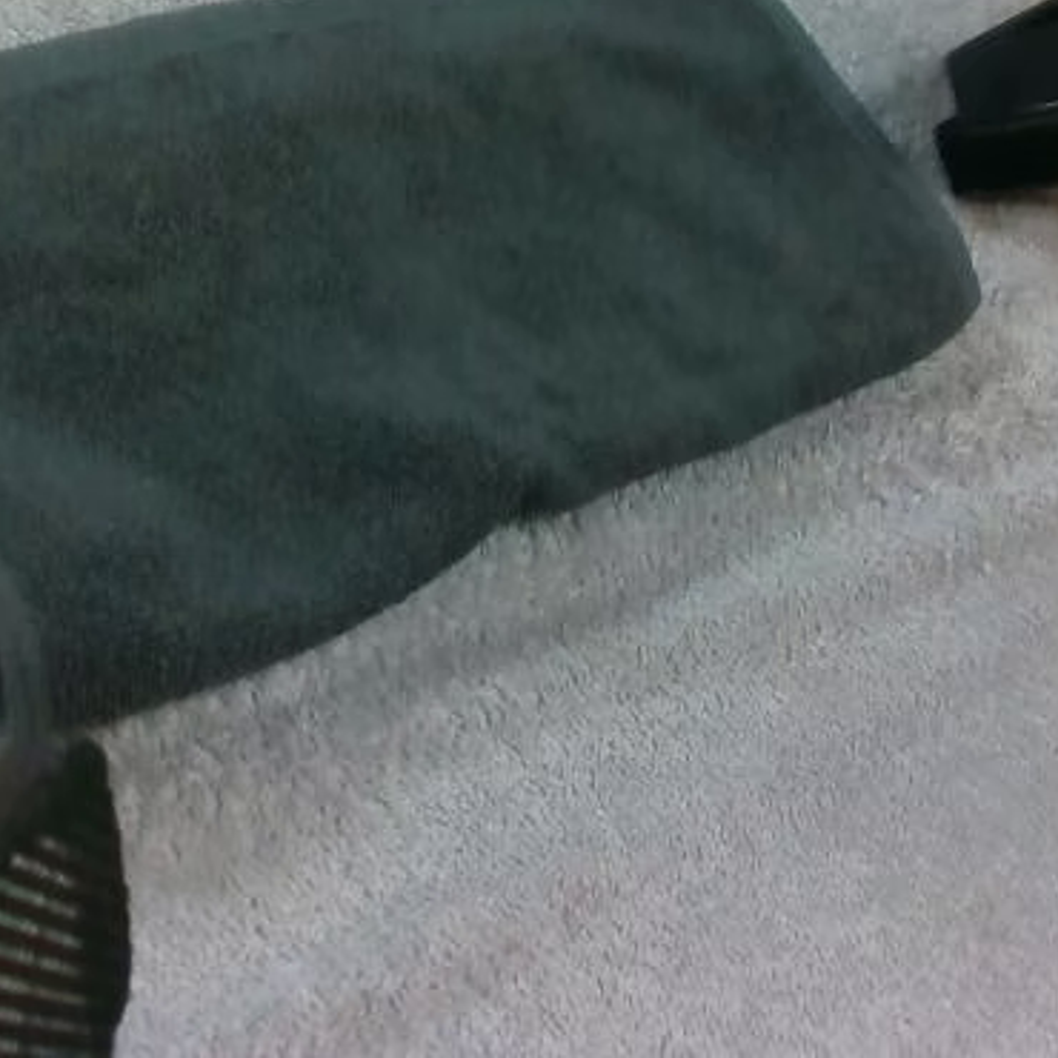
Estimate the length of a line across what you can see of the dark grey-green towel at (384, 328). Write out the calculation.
True size ≈ 14.9 cm
Edge pixels: (230, 3), (482, 536)
Size in pixels = √((482 - 230)² + (536 - 3)²) = 590 px
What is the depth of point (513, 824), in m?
0.374
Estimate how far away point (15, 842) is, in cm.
8.7
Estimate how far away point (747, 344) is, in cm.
45.5
